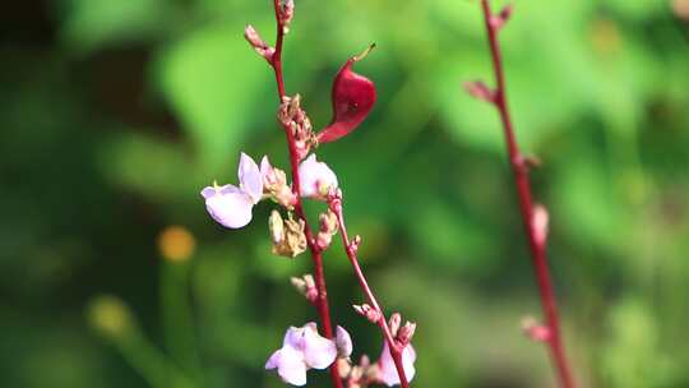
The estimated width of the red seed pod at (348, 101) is 0.014 meters.
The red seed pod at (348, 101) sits 0.579 meters from the camera.
